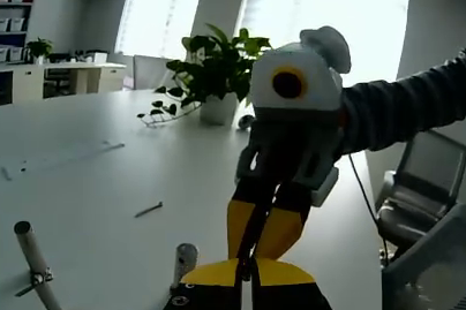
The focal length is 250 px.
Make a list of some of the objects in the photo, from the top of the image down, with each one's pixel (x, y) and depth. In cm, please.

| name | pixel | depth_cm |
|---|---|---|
| gray mesh chair | [149, 73] | 163.2 |
| green potted plant | [213, 77] | 78.1 |

